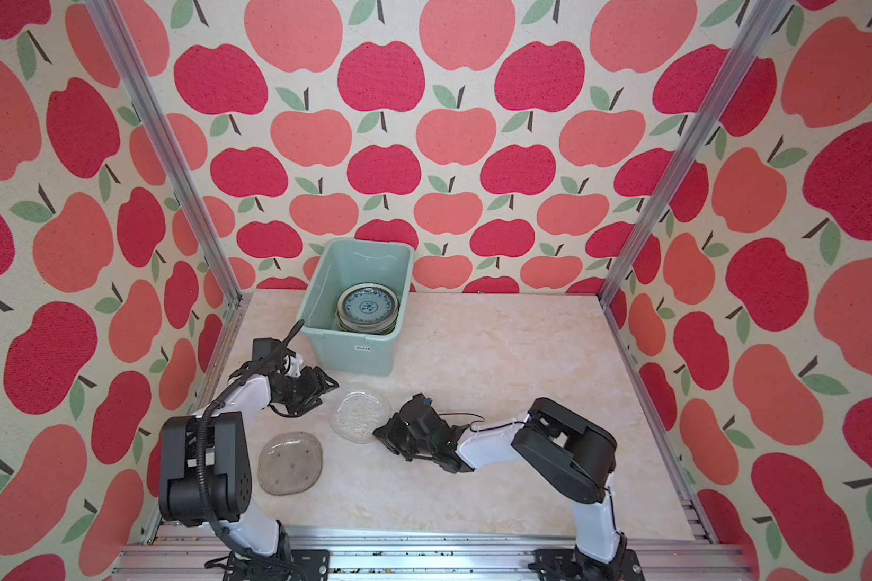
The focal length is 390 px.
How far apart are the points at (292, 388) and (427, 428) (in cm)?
29.3
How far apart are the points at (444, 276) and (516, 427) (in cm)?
71.8
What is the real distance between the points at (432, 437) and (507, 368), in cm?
40.6
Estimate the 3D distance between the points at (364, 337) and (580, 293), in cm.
78.6
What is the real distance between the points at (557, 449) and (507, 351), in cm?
61.9
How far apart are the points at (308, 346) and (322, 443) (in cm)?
24.1
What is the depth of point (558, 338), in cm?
113.6
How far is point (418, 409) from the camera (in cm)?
75.4
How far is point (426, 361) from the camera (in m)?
1.080
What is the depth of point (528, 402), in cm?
99.6
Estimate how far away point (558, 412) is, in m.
0.557
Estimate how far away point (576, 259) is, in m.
1.176
